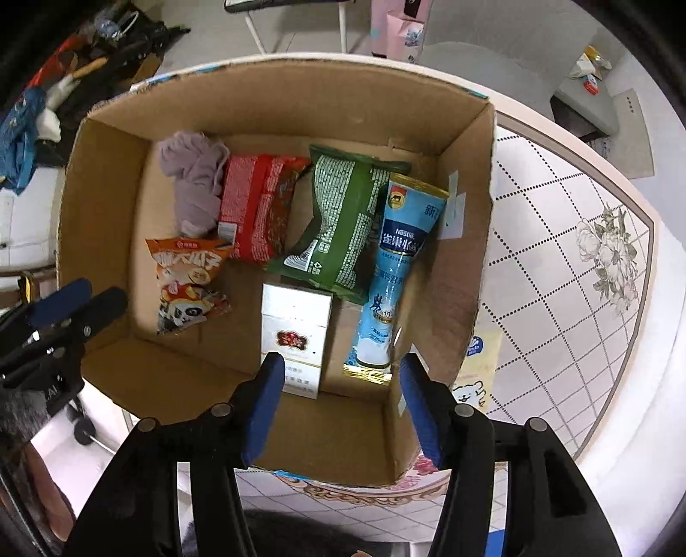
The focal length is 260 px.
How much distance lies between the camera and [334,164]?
0.181 meters

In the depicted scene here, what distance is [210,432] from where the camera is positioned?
0.060 meters

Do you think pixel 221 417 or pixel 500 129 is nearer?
pixel 221 417

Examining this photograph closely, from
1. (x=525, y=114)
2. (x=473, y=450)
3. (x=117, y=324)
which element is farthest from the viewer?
(x=117, y=324)

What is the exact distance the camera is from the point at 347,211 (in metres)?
0.178

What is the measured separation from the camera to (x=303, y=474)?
14.7cm

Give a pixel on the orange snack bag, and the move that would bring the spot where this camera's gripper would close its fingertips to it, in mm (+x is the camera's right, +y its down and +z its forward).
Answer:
[187, 281], offset (-131, -45, 69)

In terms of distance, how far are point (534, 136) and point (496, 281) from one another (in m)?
0.174

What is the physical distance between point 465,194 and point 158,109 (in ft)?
0.768

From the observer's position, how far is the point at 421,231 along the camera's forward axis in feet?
0.601

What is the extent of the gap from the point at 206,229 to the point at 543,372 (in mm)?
401

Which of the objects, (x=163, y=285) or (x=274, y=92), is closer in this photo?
(x=274, y=92)

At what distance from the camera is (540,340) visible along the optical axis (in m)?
0.238

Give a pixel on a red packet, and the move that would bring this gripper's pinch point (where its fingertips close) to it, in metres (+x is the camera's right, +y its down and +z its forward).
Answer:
(257, 206), offset (-0.068, -0.105, 0.072)

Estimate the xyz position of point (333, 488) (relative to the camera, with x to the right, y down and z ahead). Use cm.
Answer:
(-1.0, 28.2, 30.0)

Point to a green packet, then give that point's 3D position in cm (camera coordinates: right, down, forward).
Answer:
(343, 223), at (0.2, -4.7, 17.9)

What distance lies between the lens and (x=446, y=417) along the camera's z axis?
69 mm

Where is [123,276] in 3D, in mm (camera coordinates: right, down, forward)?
(-257, -17, 235)

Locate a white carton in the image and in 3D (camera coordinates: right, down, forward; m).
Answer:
[296,334], at (-0.037, 0.038, 0.223)

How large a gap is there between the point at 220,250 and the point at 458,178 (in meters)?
0.193

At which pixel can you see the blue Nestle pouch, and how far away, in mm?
(392, 274), 195 mm

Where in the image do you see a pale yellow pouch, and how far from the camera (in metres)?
(480, 369), 0.204 metres

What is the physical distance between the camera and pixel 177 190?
19.1 centimetres
